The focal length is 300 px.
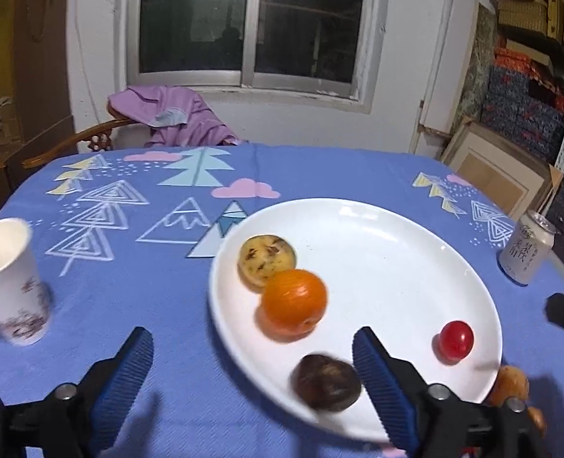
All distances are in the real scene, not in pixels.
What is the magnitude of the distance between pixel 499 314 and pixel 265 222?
0.941 ft

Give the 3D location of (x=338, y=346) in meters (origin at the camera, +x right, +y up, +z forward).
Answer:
(0.044, -0.086, 0.208)

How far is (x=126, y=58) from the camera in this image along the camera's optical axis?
1.068m

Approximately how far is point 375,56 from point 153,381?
149.4cm

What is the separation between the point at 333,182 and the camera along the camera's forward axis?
1.446ft

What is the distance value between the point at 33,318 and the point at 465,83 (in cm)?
180.8

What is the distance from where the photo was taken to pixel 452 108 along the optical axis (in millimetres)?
1319

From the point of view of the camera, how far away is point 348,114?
52.18 inches

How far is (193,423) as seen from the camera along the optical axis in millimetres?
149

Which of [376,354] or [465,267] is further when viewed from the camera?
[465,267]

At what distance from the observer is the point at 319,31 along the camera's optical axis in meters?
1.194

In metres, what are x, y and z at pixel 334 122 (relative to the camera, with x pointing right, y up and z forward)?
(0.253, 0.505, 1.338)

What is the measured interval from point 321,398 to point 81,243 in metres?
0.279

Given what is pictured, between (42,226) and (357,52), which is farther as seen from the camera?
(357,52)

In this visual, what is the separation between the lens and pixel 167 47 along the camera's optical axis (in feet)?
3.687

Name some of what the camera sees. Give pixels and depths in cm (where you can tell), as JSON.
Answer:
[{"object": "red fruit", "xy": [456, 339], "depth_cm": 19.0}, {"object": "yellow spotted fruit", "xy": [267, 256], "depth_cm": 22.2}, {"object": "drink can", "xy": [526, 247]}, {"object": "white plate", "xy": [393, 245], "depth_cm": 31.0}, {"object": "dark brown fruit", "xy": [327, 381], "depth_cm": 15.2}]

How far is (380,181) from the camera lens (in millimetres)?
479

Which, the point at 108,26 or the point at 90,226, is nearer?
the point at 90,226
